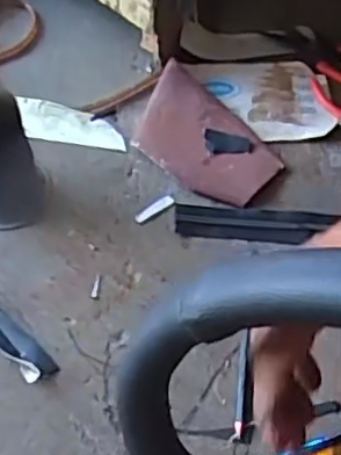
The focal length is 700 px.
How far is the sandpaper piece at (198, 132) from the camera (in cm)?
66.3
